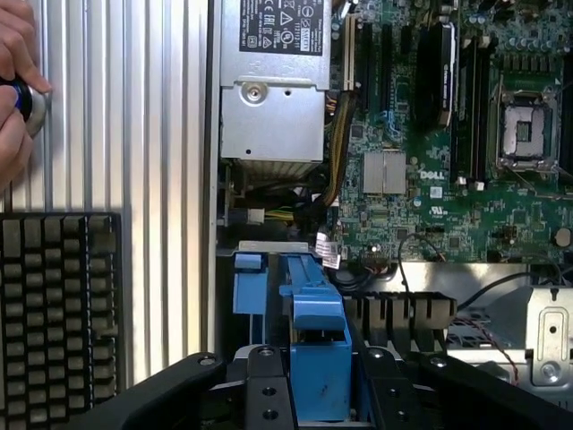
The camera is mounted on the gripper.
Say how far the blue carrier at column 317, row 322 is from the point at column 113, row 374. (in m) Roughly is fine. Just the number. 0.32
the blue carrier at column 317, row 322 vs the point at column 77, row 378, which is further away point at column 77, row 378
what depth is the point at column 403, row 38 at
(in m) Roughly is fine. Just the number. 0.37
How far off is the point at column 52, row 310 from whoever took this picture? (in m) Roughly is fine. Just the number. 0.34
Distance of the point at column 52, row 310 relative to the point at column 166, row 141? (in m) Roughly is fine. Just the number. 0.20
